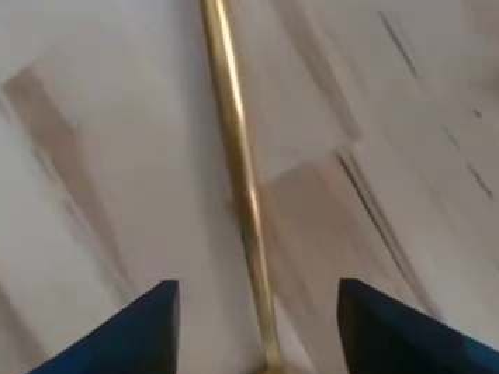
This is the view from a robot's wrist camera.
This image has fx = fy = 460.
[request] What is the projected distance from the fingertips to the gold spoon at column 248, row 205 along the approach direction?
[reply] 3.8 cm
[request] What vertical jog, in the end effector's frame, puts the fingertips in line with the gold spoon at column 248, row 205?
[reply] 1.0 cm up
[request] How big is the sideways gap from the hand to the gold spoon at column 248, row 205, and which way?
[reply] 0.2 cm left
